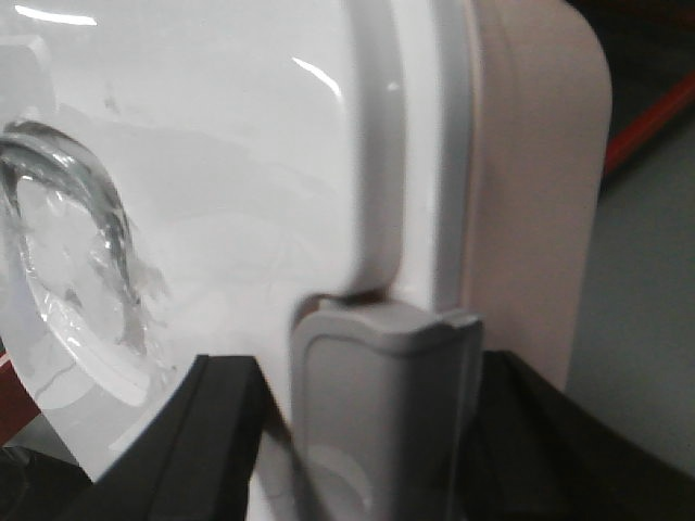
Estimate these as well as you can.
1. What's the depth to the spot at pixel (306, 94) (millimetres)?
84
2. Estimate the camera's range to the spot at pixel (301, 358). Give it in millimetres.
95
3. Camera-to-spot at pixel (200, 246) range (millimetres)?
115
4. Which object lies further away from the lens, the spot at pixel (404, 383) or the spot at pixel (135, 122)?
spot at pixel (135, 122)
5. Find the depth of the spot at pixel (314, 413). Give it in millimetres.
95
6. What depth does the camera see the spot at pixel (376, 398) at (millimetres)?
84
